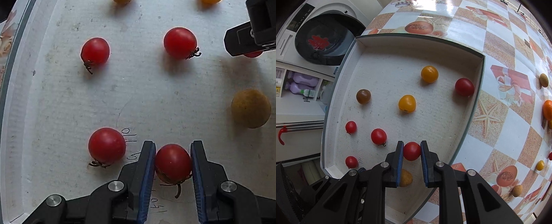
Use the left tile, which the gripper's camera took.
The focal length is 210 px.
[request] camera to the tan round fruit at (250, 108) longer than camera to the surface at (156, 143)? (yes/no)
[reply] No.
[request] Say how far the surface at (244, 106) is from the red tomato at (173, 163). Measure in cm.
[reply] 5.5 cm.
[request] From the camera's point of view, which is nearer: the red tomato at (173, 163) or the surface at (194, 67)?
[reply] The red tomato at (173, 163).
